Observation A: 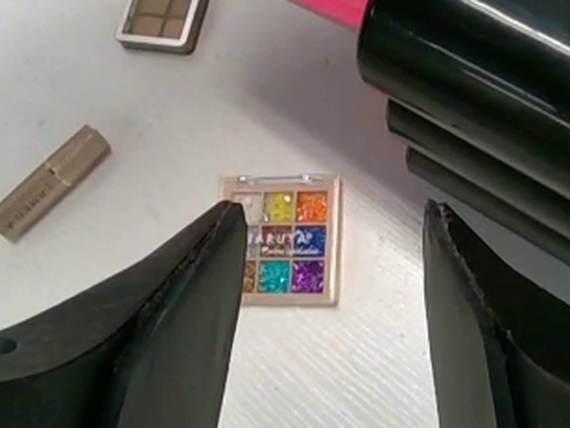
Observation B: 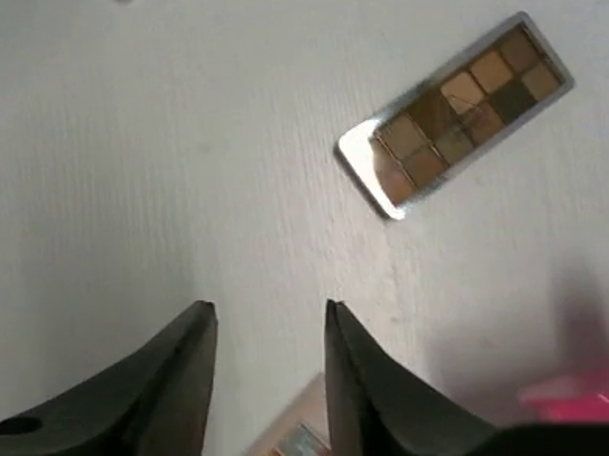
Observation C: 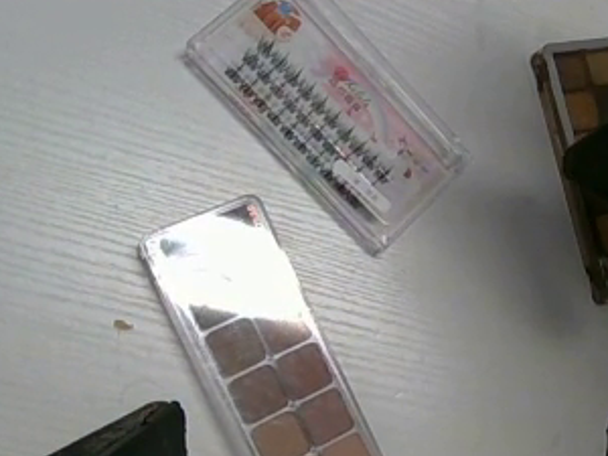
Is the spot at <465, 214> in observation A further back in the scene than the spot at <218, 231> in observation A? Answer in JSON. {"estimate": true}
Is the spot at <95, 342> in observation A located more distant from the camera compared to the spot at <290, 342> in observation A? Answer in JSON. {"estimate": false}
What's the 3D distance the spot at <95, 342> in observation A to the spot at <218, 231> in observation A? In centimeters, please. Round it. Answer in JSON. {"estimate_cm": 5}
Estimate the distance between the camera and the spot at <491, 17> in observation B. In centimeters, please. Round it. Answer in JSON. {"estimate_cm": 34}
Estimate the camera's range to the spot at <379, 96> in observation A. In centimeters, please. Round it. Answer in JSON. {"estimate_cm": 41}
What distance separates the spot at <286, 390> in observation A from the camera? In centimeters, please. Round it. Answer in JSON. {"estimate_cm": 39}
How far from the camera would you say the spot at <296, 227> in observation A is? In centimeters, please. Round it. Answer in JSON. {"estimate_cm": 40}
